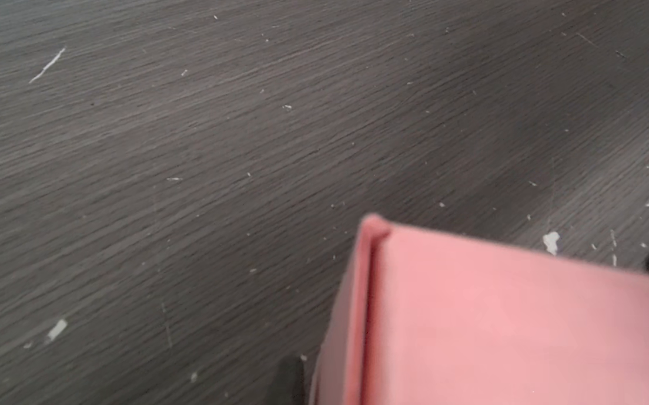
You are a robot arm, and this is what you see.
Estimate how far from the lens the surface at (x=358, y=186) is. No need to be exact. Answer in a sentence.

Along the camera's viewing axis, the surface at (x=358, y=186) is 7 inches out.

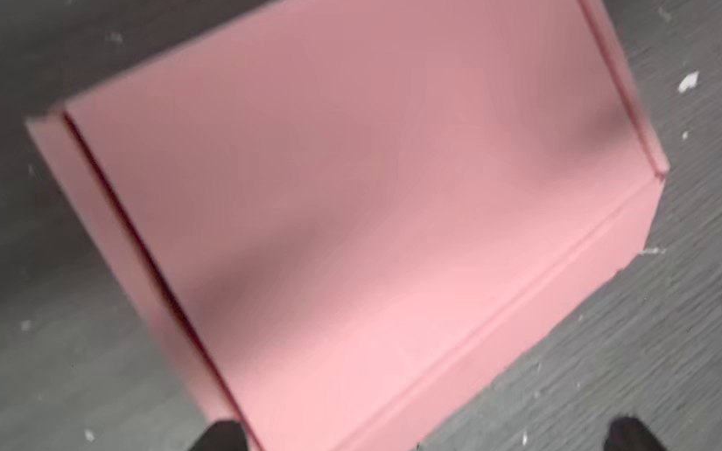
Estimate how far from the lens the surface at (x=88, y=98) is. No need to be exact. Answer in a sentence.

Along the camera's viewing axis, the surface at (x=88, y=98) is 5 inches out.

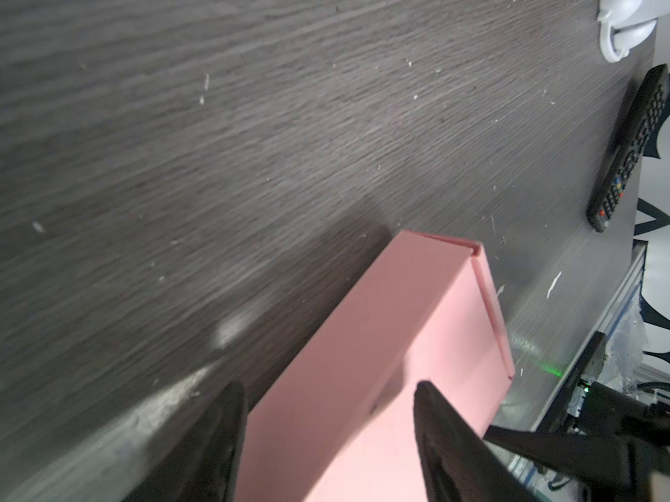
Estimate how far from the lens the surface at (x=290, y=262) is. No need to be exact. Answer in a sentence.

Along the camera's viewing axis, the surface at (x=290, y=262) is 5 inches out.

